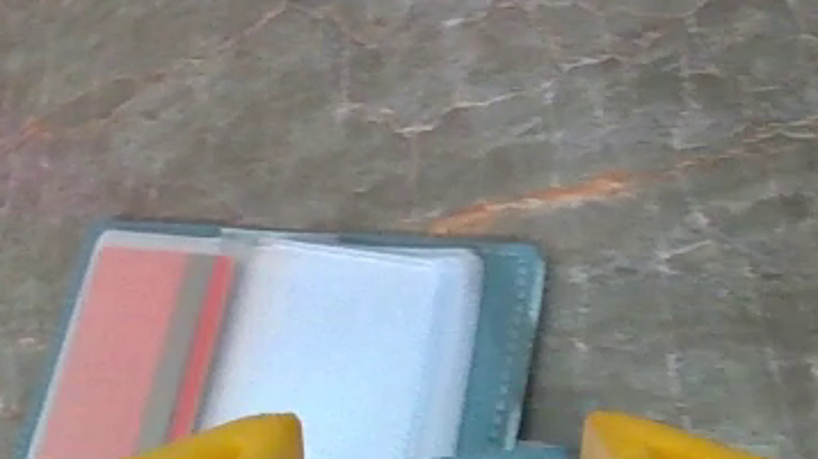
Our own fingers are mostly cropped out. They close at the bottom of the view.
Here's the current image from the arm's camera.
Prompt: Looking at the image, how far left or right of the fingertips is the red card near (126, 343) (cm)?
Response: Left by 8.7cm

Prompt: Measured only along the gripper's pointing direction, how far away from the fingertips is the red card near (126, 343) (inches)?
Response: Approx. 4.9in

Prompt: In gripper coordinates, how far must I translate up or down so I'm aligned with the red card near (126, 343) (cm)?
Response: Down by 9.0cm

